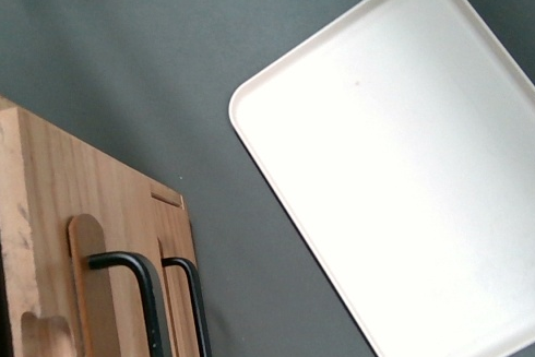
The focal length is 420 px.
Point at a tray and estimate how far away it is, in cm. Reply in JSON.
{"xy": [414, 155], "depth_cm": 43.4}
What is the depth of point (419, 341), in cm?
42.2
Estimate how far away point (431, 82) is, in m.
0.434
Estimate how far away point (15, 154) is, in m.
0.179
